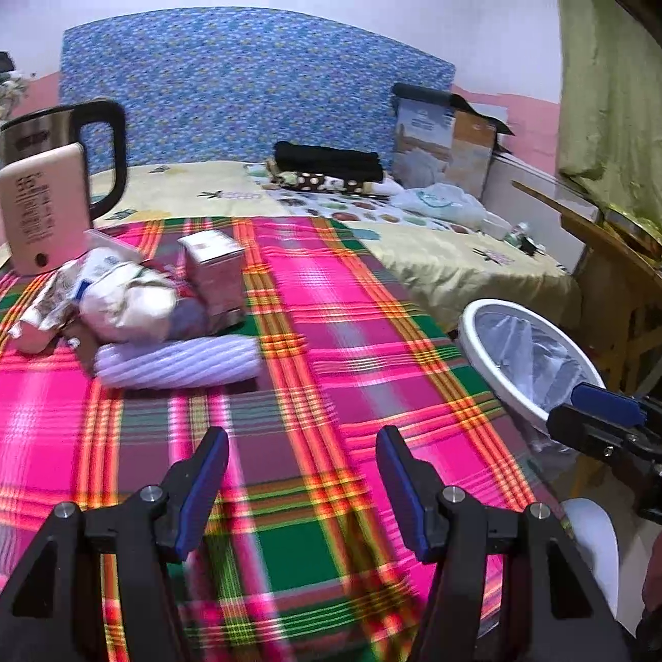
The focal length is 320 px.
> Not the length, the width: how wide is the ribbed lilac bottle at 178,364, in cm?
About 3.2 cm
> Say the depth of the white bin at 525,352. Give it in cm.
About 39.6 cm
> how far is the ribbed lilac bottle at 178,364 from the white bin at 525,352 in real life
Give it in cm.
About 47.0 cm
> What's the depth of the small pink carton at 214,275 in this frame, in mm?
About 220 mm
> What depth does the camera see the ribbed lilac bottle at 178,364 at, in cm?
About 19.3 cm
